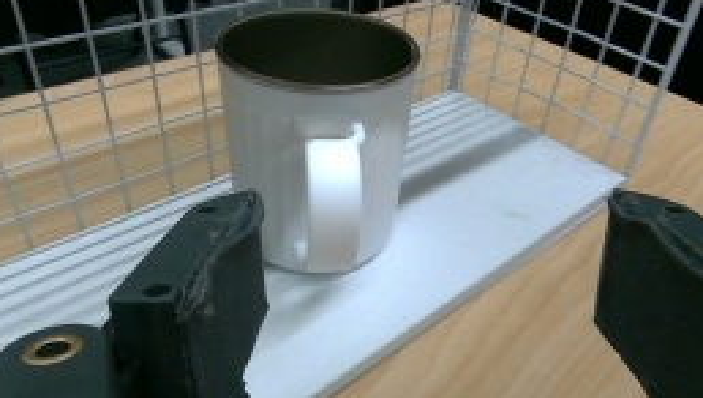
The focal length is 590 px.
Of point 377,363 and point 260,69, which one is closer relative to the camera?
point 377,363

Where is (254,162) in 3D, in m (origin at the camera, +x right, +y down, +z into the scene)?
(-0.040, -0.015, 0.256)

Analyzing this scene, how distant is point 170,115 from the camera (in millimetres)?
437

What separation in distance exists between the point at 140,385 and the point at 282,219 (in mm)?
193

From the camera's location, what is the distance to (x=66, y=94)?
0.449m

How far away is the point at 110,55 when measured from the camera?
77.93 inches

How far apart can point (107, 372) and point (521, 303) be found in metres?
0.266

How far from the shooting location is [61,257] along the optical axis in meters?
0.292

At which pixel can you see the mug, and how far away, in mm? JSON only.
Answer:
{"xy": [320, 137], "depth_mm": 224}

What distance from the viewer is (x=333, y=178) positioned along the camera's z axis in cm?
21.5

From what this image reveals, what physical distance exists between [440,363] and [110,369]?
8.59 inches

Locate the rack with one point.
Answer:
(579,4)

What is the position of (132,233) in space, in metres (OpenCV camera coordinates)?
(-0.111, 0.018, 0.309)

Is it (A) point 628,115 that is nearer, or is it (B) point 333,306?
(B) point 333,306

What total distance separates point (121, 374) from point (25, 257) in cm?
25.0

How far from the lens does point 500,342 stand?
0.920 feet

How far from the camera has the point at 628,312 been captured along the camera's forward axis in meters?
0.095

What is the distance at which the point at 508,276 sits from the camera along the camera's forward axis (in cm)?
31.9

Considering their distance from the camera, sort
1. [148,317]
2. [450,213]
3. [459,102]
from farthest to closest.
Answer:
[459,102], [450,213], [148,317]
